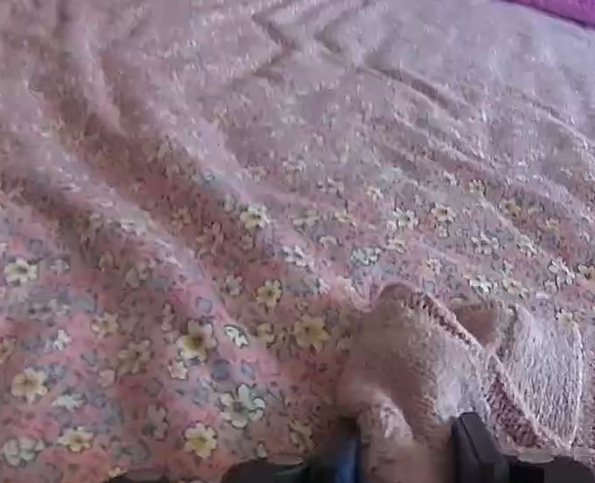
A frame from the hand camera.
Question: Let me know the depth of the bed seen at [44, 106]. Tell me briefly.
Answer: Approximately 297 mm.

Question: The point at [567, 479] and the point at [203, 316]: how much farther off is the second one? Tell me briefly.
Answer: My estimate is 94 mm.

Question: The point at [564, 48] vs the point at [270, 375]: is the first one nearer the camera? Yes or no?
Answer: no

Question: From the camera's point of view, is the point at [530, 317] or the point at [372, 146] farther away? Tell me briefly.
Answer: My answer is the point at [372, 146].

